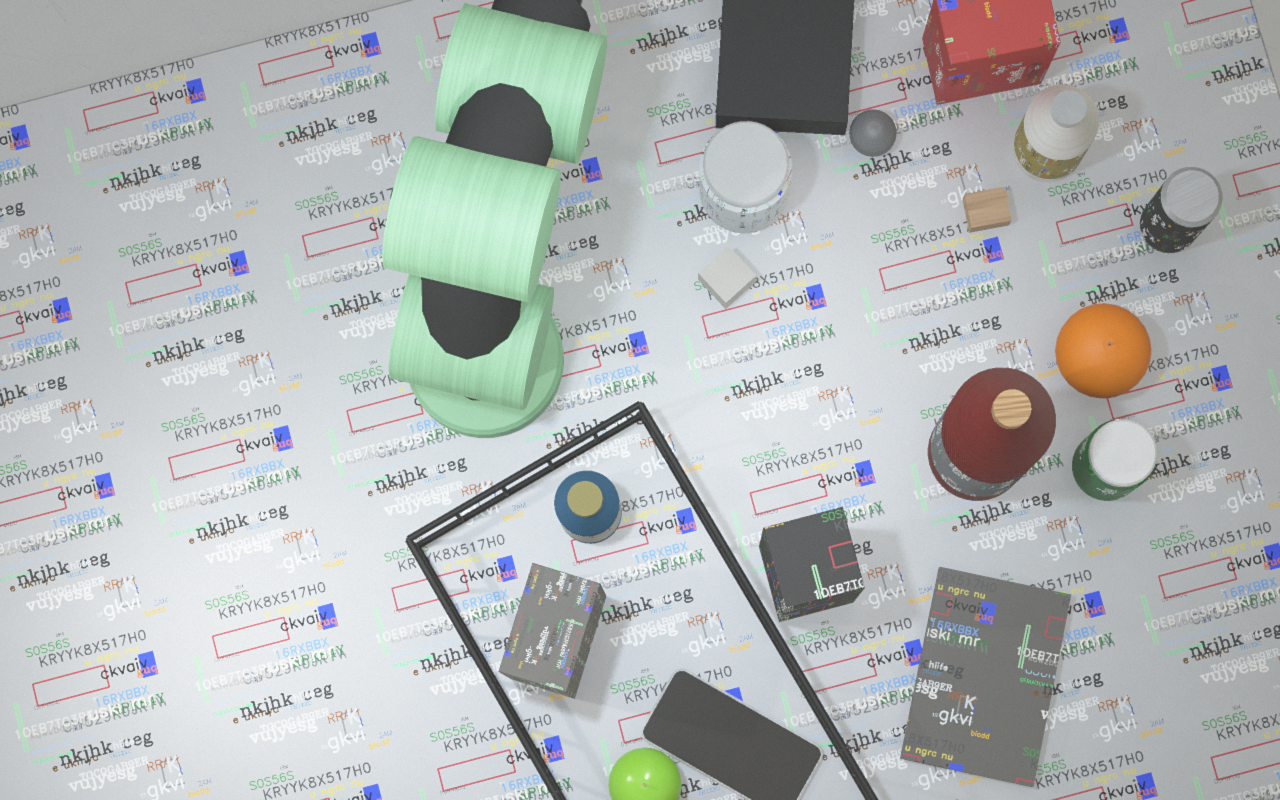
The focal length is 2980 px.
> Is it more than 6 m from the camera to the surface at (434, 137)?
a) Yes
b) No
b
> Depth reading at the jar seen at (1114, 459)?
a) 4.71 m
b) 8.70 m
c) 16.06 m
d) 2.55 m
d
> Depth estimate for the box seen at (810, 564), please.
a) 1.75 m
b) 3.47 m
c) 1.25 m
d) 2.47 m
d
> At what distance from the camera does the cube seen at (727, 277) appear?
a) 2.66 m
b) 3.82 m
a
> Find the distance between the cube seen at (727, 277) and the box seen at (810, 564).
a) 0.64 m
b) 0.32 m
b
